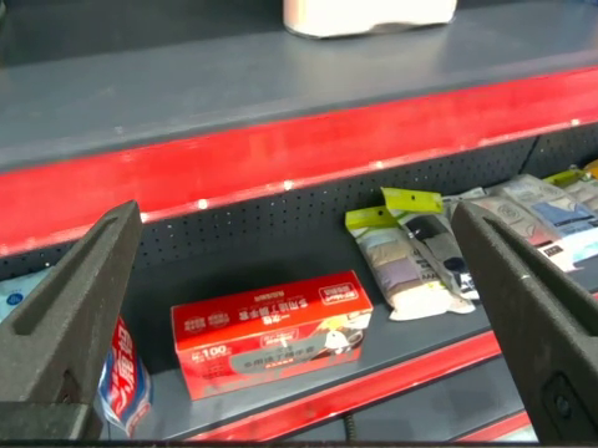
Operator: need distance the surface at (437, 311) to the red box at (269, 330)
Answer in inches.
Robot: About 11.8in apart.
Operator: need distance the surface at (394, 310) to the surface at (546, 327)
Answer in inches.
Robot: About 22.2in apart.
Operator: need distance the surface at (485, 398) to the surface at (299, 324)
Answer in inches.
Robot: About 28.7in apart.
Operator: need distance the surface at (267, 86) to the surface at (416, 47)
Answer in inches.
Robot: About 5.4in apart.
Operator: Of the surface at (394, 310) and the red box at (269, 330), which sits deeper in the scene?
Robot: The surface at (394, 310) is further away.
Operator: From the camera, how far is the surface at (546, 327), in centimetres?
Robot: Approximately 8.8cm.
